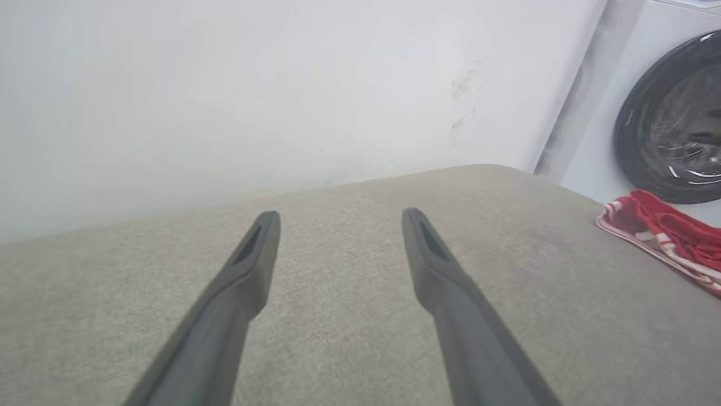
Along the optical axis, the spot at column 656, row 150 is offset behind the spot at column 211, row 229 by twenty-three inches.
From the lens, the spot at column 289, row 386 is about seven inches away.
Measured from the camera, the spot at column 298, row 21 is eighteen inches away.
